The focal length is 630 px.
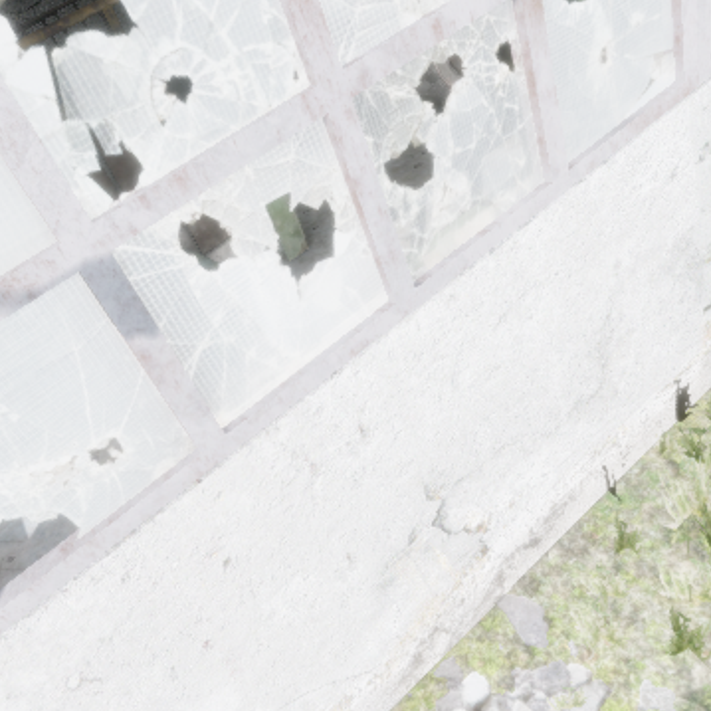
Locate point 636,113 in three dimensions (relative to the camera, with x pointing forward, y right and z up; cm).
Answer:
(426, 175, 153)

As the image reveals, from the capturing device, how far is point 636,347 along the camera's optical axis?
5049 mm

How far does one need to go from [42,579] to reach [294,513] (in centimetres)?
131

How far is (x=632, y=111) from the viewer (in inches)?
170

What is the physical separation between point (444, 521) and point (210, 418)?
1997mm

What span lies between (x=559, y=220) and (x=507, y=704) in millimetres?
3209

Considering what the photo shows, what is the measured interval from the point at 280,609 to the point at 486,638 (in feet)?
6.41

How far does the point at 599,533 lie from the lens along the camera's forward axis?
17.1 feet

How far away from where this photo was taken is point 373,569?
400 cm

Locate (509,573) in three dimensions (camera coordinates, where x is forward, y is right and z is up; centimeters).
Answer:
(500, 115, -167)

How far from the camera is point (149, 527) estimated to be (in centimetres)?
290

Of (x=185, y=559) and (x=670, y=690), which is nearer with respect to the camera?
(x=185, y=559)

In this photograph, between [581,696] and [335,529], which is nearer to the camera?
[335,529]

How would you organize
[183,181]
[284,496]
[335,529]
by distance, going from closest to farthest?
[183,181]
[284,496]
[335,529]

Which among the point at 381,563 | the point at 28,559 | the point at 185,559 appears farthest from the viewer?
the point at 28,559

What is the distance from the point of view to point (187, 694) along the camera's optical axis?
11.0 ft

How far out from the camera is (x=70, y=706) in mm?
2927

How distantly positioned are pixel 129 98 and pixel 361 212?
261 inches

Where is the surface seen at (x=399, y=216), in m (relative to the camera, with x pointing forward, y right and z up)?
(10.60, 0.65, 2.28)

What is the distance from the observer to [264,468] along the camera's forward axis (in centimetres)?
321

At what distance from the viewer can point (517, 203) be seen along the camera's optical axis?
3880 mm

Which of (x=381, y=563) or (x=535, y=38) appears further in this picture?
(x=381, y=563)

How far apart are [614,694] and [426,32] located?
4.14m
